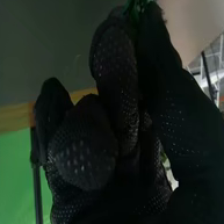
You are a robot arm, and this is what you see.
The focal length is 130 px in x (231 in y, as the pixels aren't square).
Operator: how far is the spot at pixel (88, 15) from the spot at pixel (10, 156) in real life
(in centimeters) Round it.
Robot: 123
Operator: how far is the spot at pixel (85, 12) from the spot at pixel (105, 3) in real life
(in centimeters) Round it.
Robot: 3
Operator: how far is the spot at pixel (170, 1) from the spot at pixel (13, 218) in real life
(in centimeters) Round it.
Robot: 132
